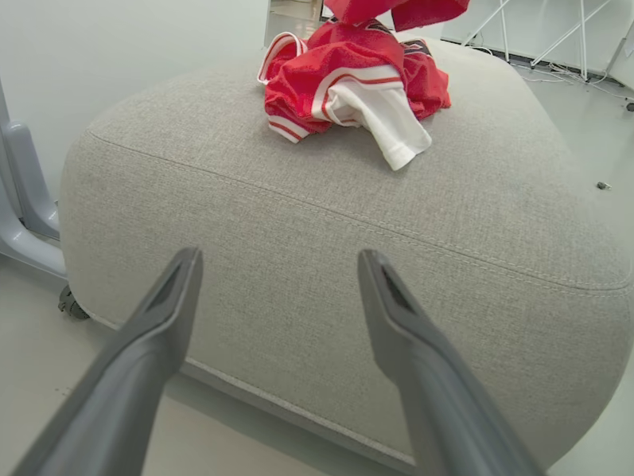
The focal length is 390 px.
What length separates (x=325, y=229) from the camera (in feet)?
1.023

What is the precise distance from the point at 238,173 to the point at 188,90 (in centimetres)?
15.2

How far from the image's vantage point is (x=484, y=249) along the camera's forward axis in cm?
30.6

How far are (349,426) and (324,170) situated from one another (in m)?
0.247

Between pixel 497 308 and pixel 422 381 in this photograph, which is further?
pixel 497 308

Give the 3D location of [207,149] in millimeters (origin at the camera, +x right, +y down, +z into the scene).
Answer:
(-98, -80, 341)

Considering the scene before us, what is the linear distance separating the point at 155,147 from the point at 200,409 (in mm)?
339

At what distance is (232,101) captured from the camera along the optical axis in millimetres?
394

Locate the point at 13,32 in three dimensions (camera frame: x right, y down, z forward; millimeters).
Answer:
(-427, -293, 489)

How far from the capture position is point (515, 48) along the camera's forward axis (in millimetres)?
3070

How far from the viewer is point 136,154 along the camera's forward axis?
343 mm

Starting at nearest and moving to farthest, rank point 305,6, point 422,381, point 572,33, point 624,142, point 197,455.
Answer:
1. point 422,381
2. point 197,455
3. point 624,142
4. point 572,33
5. point 305,6

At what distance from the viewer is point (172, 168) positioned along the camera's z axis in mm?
334

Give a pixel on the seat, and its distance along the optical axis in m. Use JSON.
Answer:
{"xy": [317, 228], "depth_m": 0.312}

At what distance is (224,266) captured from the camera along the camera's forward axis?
1.081ft

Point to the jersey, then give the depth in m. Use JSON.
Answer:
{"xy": [348, 86], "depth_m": 0.321}

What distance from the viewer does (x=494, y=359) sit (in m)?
0.305

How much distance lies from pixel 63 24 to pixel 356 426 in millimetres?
705

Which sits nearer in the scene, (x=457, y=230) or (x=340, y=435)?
(x=457, y=230)
